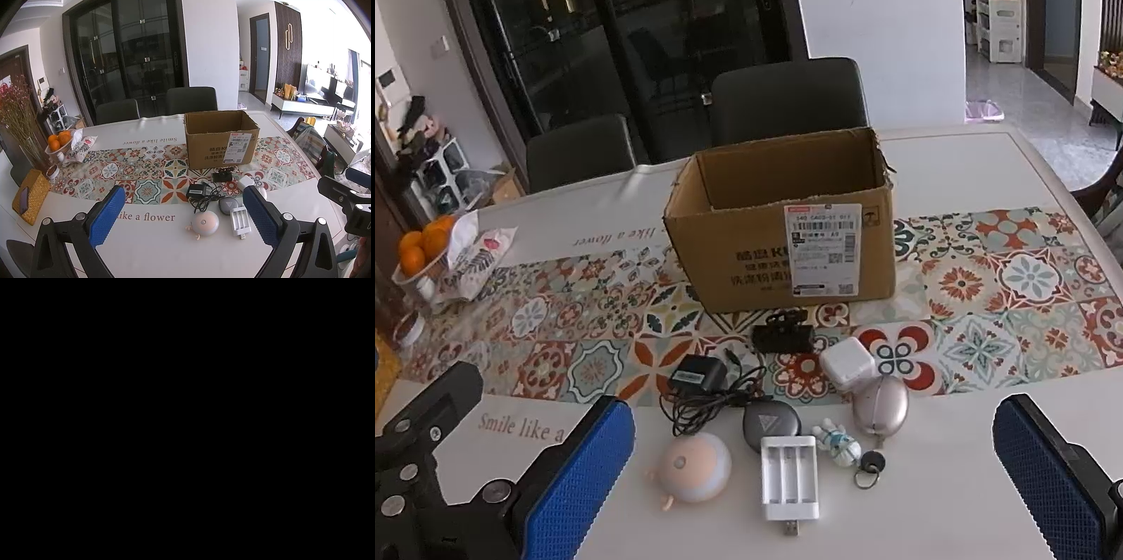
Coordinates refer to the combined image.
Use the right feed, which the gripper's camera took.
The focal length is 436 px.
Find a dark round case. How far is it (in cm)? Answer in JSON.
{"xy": [770, 425], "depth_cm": 37.9}
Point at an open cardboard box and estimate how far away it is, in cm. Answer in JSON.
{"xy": [786, 235], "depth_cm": 43.6}
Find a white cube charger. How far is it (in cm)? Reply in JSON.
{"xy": [847, 365], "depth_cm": 41.2}
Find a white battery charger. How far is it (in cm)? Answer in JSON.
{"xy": [790, 478], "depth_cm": 34.6}
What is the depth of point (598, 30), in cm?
149.0
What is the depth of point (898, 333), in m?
0.467
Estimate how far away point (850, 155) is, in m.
0.523
